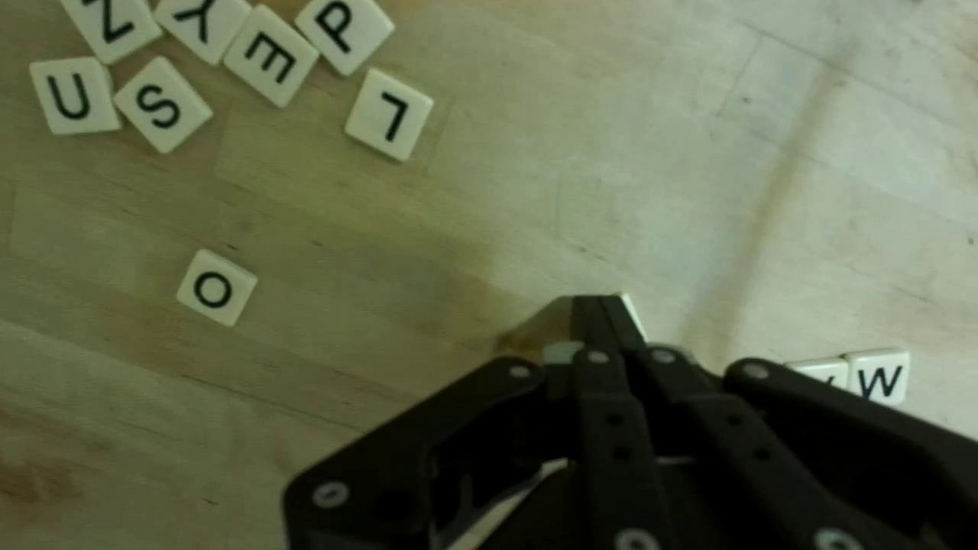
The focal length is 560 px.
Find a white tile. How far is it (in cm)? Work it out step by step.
Pixel: (392, 108)
Edge pixels: (357, 99), (421, 131)
Apparent size = √((421 - 357)² + (131 - 99)²) = 72 px
True size ≈ 1.9 cm
Depth = focal length × true size / apparent size = 560 × 1.9 / 72 = 14.8 cm
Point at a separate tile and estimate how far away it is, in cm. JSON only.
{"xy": [344, 25], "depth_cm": 14.4}
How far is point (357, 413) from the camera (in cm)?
18.8
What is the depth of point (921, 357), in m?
0.182
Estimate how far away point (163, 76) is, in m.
0.148
